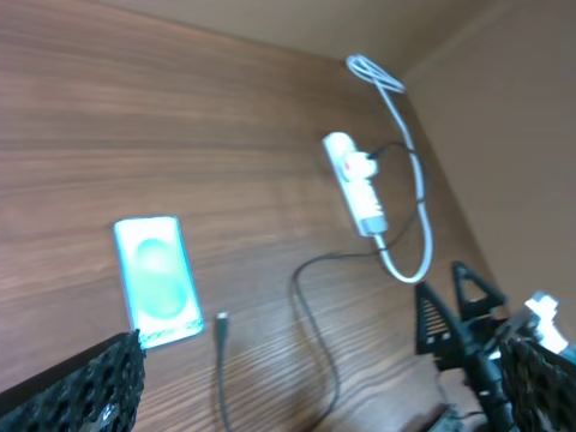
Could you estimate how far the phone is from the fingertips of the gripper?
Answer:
39.1 cm.
